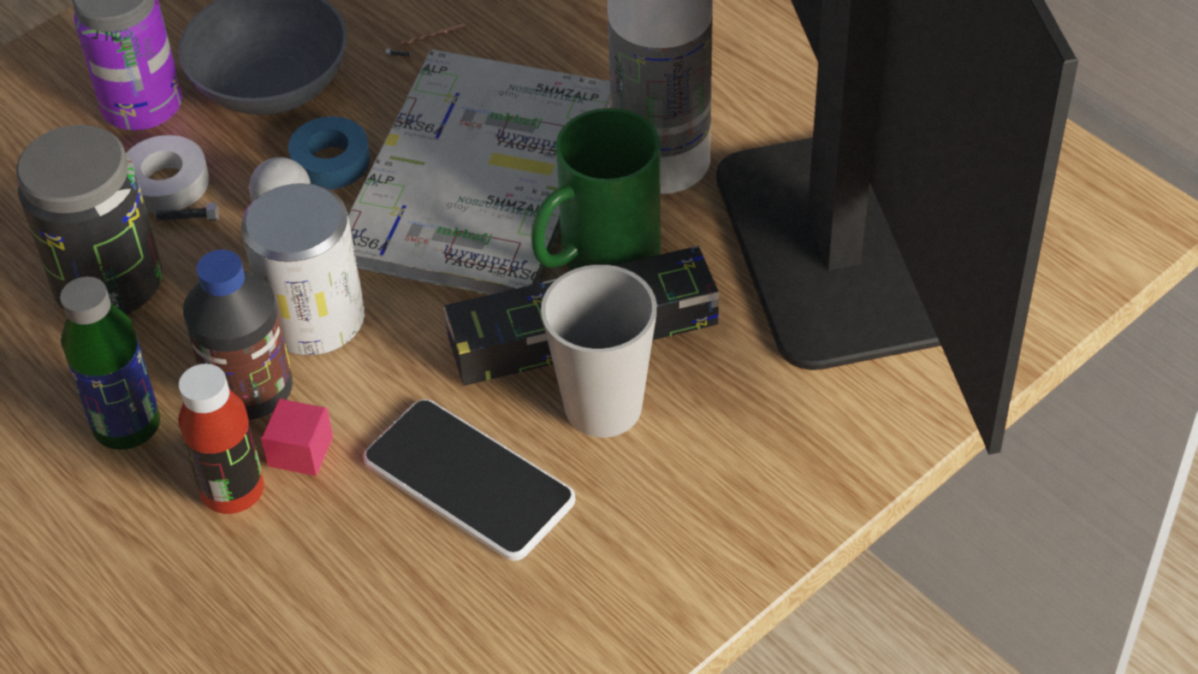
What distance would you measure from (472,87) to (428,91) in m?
0.04

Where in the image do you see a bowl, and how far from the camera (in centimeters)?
(263, 52), 171.3 centimeters

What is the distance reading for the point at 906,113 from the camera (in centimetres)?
135.6

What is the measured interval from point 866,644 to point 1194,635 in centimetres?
35.5

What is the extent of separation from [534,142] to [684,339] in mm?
220

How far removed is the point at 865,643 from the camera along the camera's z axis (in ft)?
7.45

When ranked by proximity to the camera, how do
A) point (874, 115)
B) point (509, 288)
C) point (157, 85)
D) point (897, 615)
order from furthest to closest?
1. point (897, 615)
2. point (157, 85)
3. point (509, 288)
4. point (874, 115)

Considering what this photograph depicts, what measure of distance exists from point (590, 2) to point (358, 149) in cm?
25.8

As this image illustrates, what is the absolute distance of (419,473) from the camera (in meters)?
1.43

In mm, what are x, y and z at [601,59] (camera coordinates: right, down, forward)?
(2, -226, 1703)

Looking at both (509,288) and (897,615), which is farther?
(897,615)

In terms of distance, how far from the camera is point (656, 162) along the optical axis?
147.9 centimetres

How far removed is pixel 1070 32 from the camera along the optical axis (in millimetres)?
1626

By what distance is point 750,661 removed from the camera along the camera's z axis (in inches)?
88.94

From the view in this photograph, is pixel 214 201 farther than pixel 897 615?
No

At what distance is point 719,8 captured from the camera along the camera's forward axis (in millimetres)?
1739

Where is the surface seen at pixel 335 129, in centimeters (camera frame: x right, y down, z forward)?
(-20.5, -16.2, 163.2)

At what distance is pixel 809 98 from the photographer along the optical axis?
166.6 centimetres

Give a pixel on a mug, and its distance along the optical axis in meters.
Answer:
(603,205), 1.479 meters
